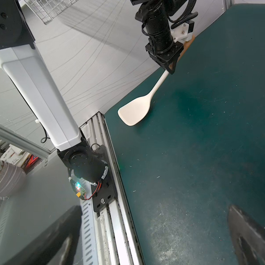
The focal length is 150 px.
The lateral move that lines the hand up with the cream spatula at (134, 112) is 6.5 cm left.
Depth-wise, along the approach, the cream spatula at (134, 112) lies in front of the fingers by 42.8 cm.
